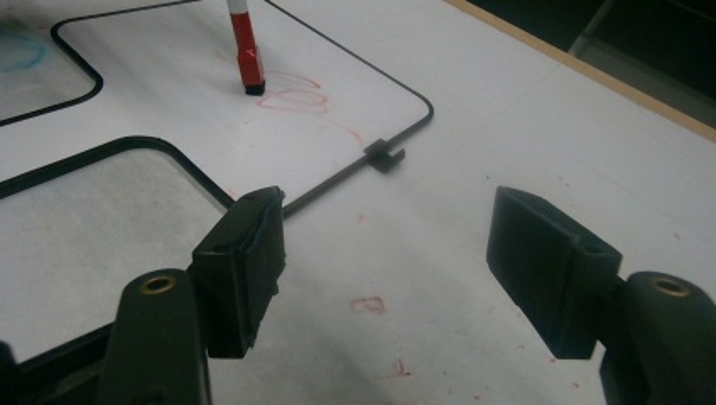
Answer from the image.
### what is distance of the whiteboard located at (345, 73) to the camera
26.1 cm

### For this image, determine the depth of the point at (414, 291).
15.9 cm

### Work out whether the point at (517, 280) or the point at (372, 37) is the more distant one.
The point at (372, 37)

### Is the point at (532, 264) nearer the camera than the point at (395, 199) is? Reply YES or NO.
YES

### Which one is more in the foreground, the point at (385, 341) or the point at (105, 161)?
The point at (385, 341)

